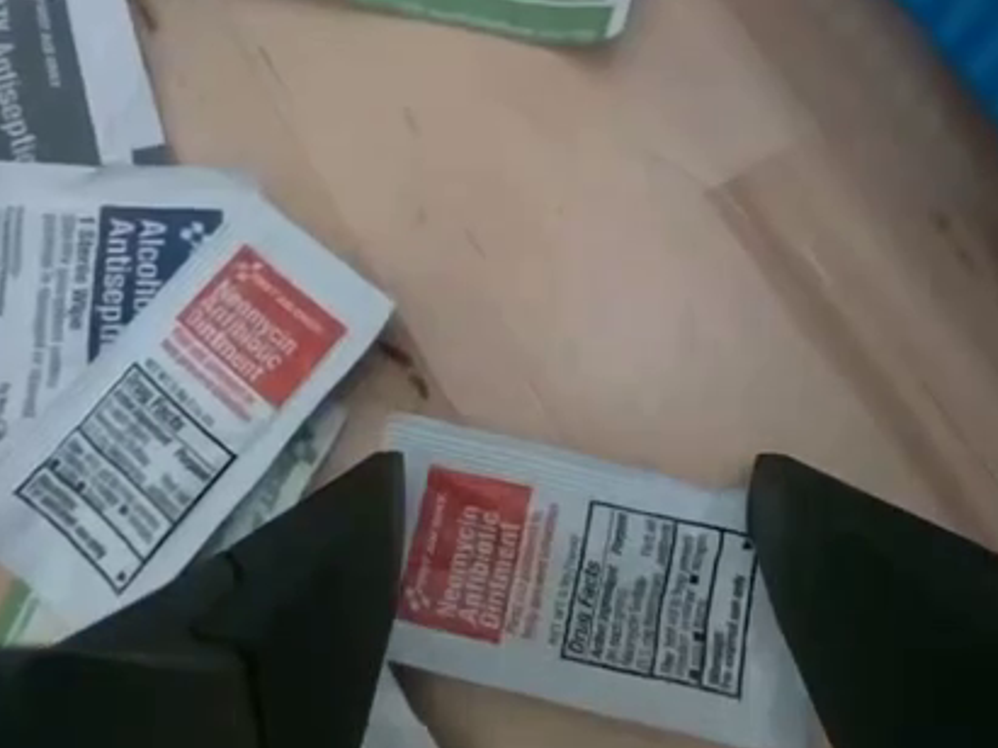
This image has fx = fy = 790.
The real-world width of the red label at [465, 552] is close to 13 mm.
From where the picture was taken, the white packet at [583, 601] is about 98 mm away.
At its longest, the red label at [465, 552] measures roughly 19 mm.
